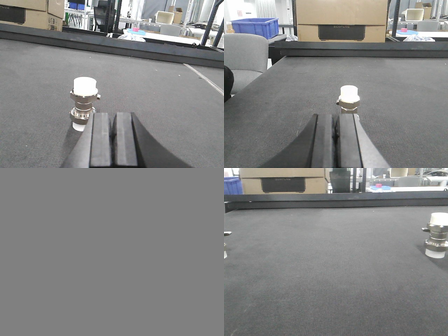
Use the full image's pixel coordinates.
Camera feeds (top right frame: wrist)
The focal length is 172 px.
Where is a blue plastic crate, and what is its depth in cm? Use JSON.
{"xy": [253, 26], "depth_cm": 132.6}
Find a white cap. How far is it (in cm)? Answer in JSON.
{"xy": [349, 100], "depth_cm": 31.1}
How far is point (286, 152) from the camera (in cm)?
7.1
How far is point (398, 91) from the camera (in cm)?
52.3
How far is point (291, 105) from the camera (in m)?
0.447
